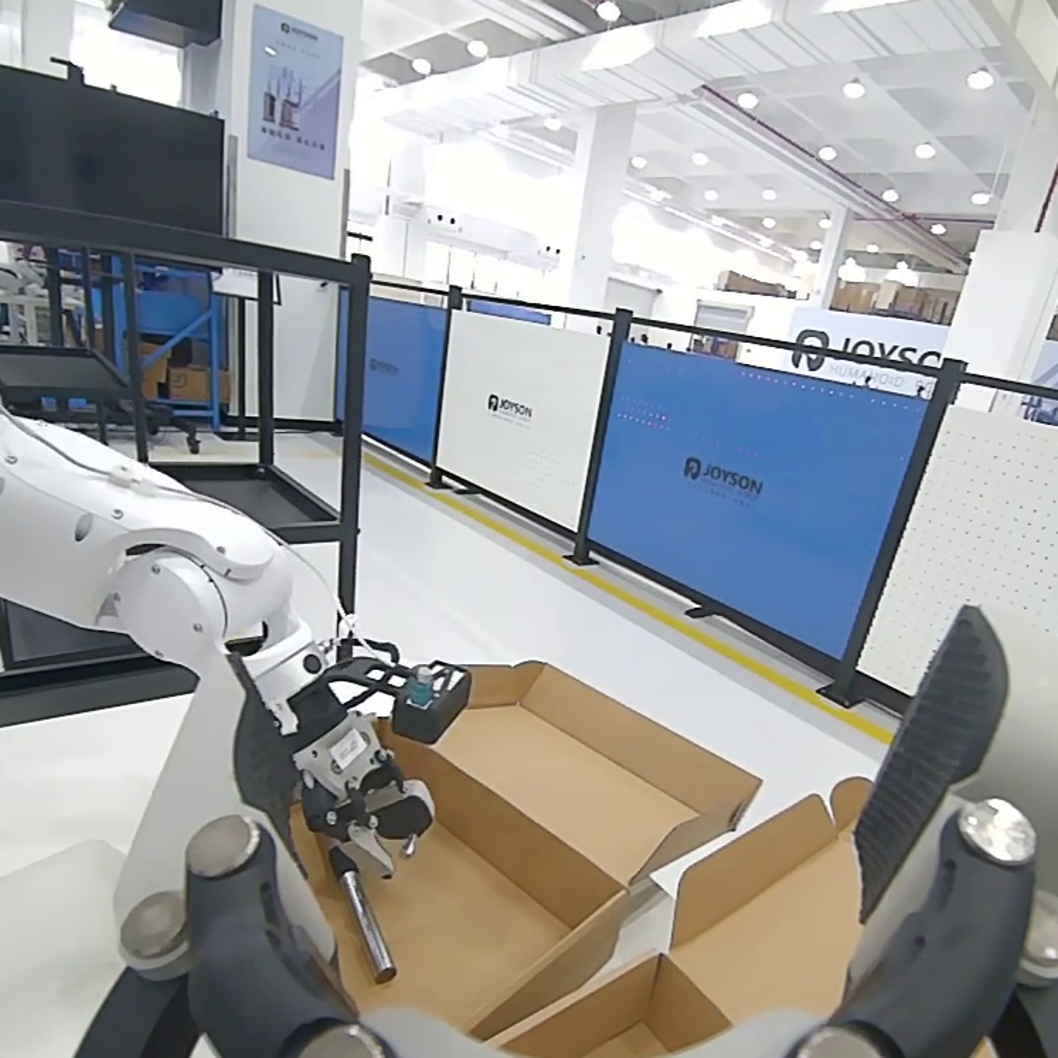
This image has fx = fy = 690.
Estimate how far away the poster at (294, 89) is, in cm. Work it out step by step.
Actual size: about 54.6 cm
Edges: (290, 168), (299, 21)
Apparent size = sqrt((299 - 290)^2 + (168 - 21)^2) = 147 px
Distance from the camera = focal length * actual size / apparent size = 690 * 54.6 / 147 = 256.3 cm
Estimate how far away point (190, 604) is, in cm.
41.1
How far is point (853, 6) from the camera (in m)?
3.308
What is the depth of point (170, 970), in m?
0.075
